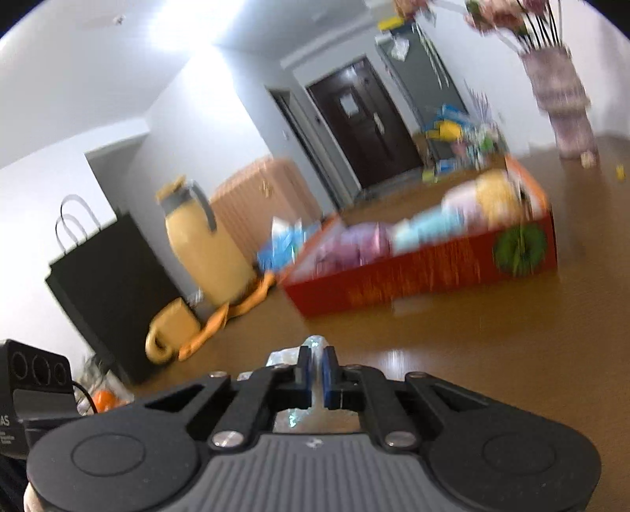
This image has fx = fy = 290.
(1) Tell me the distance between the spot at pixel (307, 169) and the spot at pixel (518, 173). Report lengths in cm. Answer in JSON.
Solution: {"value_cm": 331}
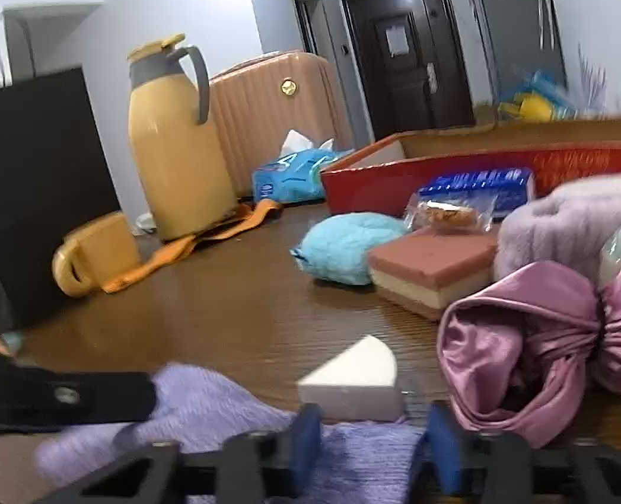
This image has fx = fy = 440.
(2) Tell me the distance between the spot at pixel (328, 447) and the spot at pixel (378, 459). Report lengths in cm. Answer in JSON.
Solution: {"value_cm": 2}
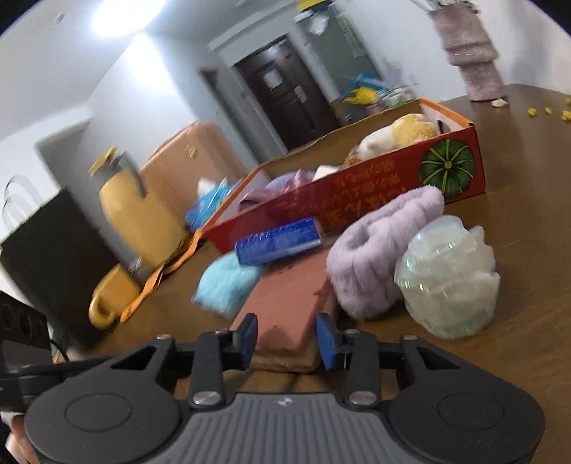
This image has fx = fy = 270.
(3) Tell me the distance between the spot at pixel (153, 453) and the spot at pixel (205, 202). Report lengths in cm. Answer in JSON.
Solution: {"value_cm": 56}
